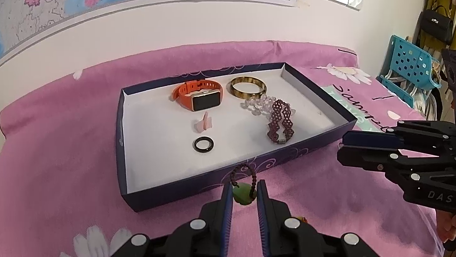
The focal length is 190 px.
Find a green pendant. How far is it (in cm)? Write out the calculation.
Position in the image: (242, 197)
Endpoints: (243, 205), (245, 183)
Span in pixels = sqrt((245 - 243)**2 + (205 - 183)**2) = 22 px
Actual span ~ 1.5 cm
Distance = focal length * actual span / span in pixels = 190 * 1.5 / 22 = 13.0 cm
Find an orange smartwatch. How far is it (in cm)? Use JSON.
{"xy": [203, 100], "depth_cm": 25.8}
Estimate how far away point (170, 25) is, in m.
0.307
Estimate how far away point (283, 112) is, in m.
0.262
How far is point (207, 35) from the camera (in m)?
0.355
